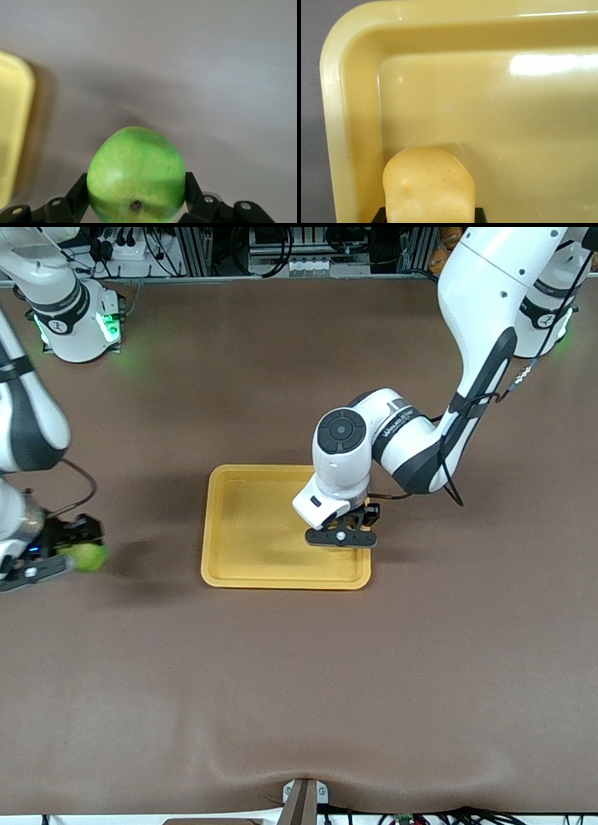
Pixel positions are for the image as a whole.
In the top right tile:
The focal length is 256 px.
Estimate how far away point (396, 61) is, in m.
0.184
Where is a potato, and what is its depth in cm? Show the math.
Position in the image: (428, 205)
Edges: (386, 218), (474, 218)
Apparent span = 474 - 386 = 88 px
Physical span: about 4.6 cm
Depth = focal length * physical span / apparent span = 256 * 4.6 / 88 = 13.4 cm
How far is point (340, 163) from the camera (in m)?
0.161
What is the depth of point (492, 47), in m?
0.176
